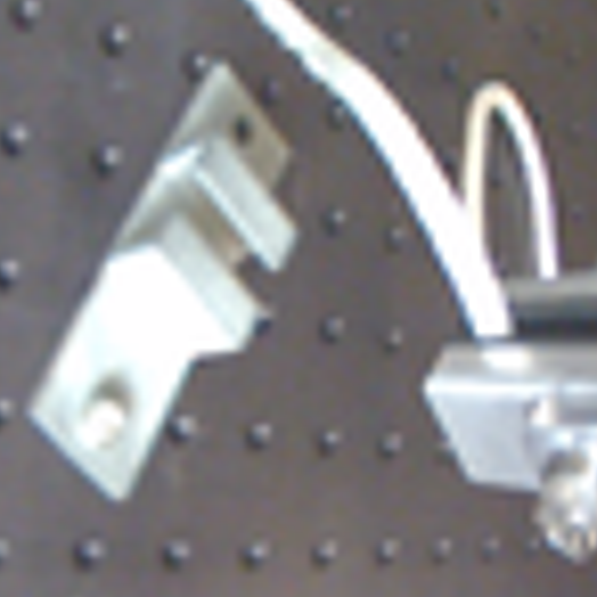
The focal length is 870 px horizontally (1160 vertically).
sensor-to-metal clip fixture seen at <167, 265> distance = 7.7 in
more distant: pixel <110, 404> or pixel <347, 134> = pixel <347, 134>
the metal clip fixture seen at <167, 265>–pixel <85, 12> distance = 2.3 in
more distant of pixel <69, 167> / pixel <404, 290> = pixel <404, 290>
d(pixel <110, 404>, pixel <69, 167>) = 1.8 in
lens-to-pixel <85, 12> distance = 8.5 in
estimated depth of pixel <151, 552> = 8.5 in
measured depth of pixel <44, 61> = 8.2 in
